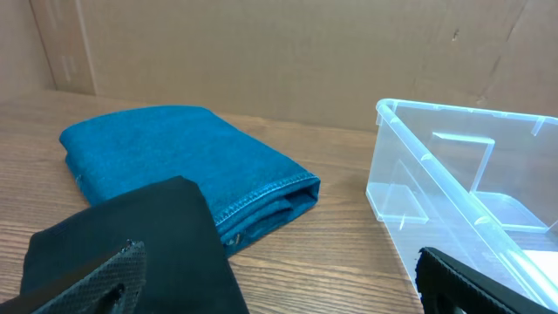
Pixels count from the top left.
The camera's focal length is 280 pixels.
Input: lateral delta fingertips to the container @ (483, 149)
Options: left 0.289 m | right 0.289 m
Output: right 0.289 m
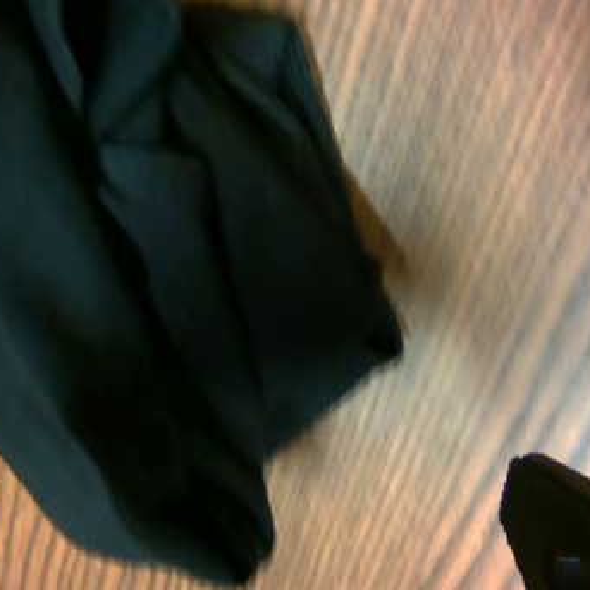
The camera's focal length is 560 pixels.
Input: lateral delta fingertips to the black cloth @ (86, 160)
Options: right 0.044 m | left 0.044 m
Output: left 0.044 m
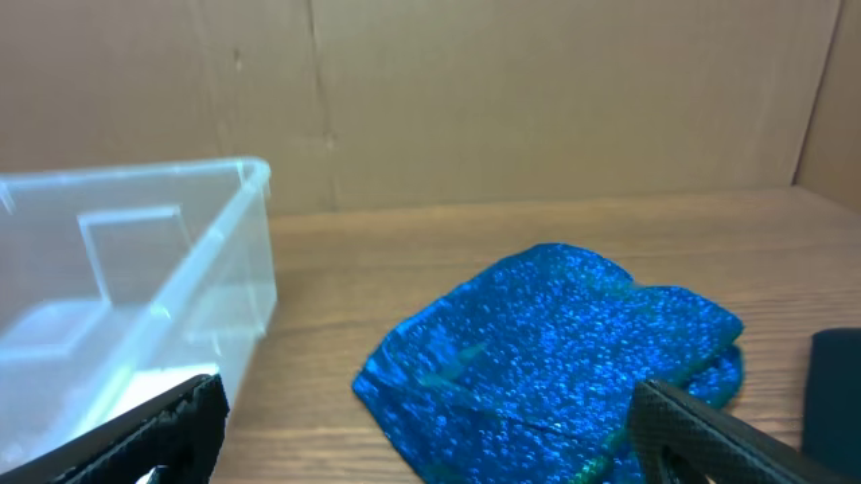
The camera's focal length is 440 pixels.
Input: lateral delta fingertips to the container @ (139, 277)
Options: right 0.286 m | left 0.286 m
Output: left 0.286 m
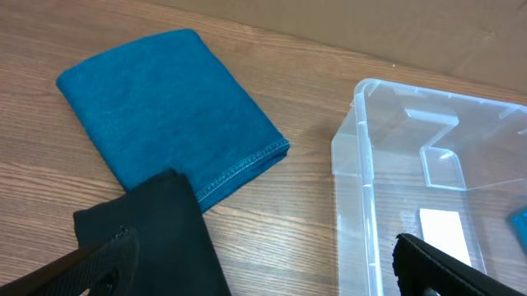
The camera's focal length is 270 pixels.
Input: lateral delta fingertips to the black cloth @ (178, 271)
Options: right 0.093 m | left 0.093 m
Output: left 0.093 m
